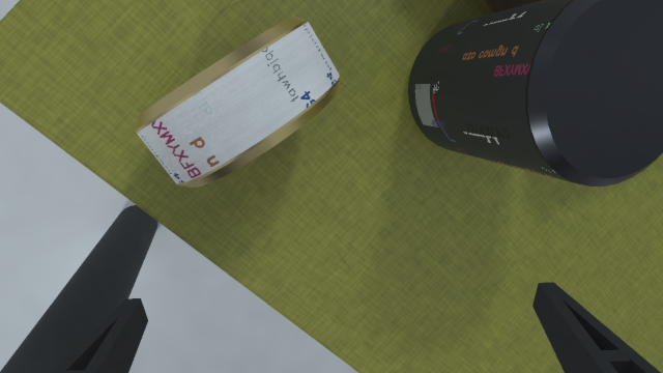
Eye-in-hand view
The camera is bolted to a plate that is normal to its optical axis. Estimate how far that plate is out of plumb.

around 71 degrees

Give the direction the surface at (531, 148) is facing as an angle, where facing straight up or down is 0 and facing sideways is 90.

around 89 degrees

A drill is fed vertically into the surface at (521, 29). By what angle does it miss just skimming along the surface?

around 0 degrees

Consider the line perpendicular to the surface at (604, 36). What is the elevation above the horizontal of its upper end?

around 90 degrees

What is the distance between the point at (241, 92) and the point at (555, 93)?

around 10.8cm

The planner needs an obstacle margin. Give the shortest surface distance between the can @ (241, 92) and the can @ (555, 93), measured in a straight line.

around 5.2cm

